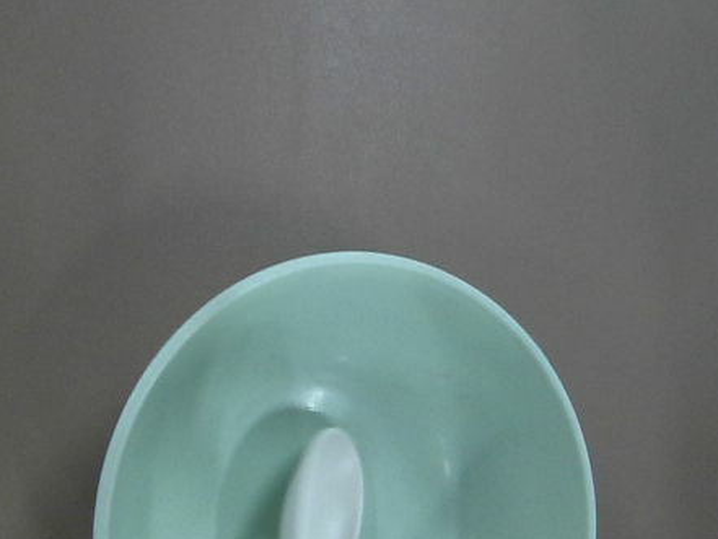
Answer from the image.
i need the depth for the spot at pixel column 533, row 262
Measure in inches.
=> Estimated at 11.3 in.
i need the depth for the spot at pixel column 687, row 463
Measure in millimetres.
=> Approximately 296 mm.
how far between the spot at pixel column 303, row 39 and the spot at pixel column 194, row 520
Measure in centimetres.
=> That's roughly 16.4 cm.
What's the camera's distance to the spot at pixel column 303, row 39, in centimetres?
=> Its depth is about 26.8 cm.
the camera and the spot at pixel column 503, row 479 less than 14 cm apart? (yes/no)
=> no
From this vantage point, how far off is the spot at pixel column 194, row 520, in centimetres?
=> Its depth is about 20.5 cm.
